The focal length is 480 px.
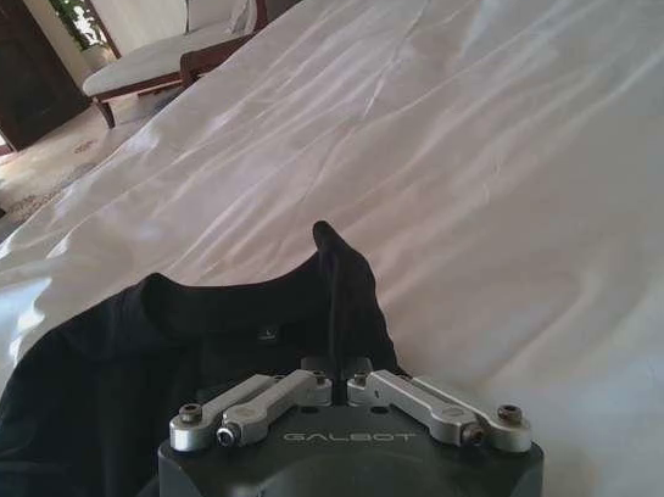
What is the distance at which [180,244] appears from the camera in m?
0.510

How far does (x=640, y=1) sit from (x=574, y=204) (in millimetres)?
413

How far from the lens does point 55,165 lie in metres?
3.403

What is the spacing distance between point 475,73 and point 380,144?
0.584ft

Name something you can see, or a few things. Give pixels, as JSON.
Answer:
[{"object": "black cloth", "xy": [340, 290]}]

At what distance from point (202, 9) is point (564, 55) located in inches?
137.41

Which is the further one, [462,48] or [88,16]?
[88,16]

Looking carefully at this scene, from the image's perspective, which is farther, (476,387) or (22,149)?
(22,149)

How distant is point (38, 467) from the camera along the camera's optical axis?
0.795 ft

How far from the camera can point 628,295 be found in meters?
0.290

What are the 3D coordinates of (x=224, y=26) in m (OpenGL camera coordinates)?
(-0.736, 1.528, -3.249)

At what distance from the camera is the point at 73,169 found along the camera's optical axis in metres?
3.131

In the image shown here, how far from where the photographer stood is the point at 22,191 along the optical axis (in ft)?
10.352

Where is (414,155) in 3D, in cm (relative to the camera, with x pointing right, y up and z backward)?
(8.4, 9.5, -49.1)

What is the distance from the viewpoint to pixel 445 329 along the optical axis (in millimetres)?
309

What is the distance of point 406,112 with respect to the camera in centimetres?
57.2

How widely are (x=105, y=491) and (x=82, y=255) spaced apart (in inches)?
13.03

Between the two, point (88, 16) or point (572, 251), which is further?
point (88, 16)
